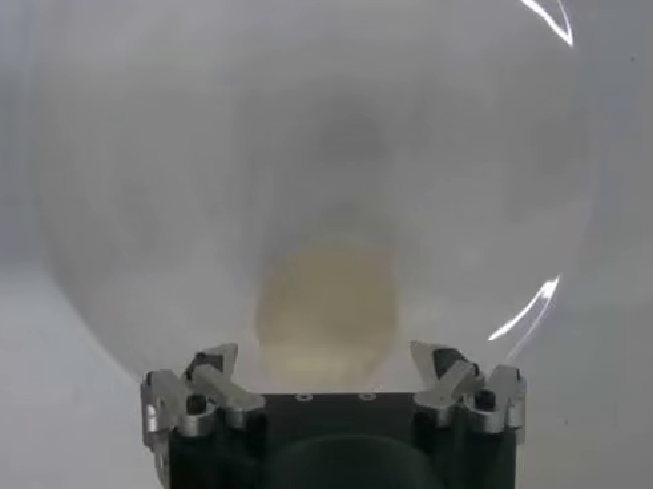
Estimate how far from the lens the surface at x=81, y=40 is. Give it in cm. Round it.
Close to 21 centimetres.
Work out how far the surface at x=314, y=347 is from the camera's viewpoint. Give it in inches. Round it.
It's 10 inches away.
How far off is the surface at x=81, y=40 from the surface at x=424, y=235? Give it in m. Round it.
Estimated: 0.21 metres.
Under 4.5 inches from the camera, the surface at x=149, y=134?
no
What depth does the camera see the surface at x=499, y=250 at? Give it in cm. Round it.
The camera is 28 centimetres from the surface at x=499, y=250.
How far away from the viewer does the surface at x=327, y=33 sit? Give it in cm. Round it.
Its depth is about 24 centimetres.
